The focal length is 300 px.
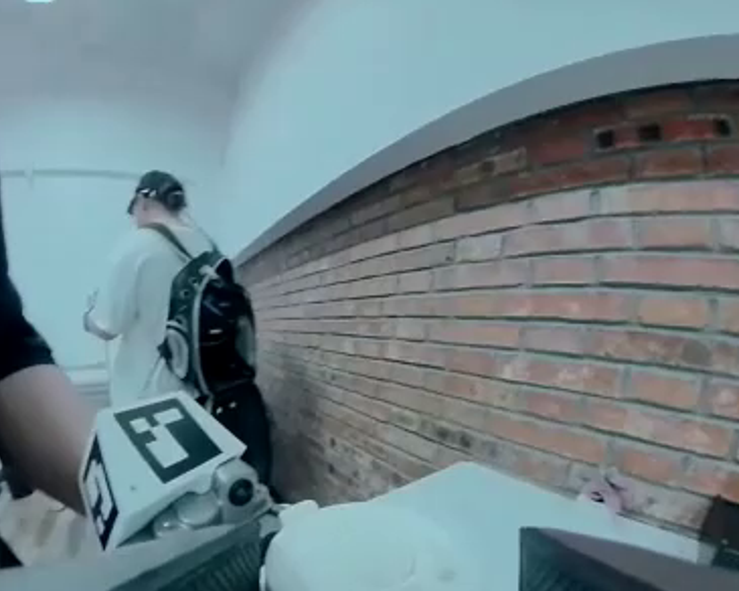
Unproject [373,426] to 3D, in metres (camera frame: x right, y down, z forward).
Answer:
(0.009, 0.374, 0.822)

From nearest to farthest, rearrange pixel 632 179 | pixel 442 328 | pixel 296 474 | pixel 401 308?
pixel 632 179 < pixel 442 328 < pixel 401 308 < pixel 296 474

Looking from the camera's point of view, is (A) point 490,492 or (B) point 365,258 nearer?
(A) point 490,492

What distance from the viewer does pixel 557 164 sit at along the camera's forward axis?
1.597 feet

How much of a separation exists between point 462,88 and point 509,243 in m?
0.294

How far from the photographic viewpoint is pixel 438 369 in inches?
25.94

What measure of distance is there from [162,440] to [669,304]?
1.883ft

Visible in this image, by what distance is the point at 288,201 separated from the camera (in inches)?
42.47

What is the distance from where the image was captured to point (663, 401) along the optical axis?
30.7 centimetres

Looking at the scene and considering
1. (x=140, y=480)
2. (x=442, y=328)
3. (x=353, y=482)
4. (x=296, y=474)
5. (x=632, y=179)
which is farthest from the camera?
(x=296, y=474)

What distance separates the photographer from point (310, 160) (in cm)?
96.0

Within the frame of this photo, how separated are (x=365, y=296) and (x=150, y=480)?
808 mm

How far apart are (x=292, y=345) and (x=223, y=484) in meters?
1.221

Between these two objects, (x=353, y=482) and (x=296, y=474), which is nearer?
(x=353, y=482)

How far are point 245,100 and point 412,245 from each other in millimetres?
1872

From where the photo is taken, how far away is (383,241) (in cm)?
86.2

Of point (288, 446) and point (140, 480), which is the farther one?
point (288, 446)

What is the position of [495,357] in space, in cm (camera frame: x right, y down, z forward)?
(24.2, 11.3, 54.8)

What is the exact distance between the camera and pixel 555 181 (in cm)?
48.9

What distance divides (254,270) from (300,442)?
3.620 feet

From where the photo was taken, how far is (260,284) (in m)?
1.754

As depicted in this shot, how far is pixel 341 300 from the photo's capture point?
1020 mm

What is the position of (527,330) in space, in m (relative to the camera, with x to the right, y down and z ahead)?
(0.282, 0.055, 0.504)
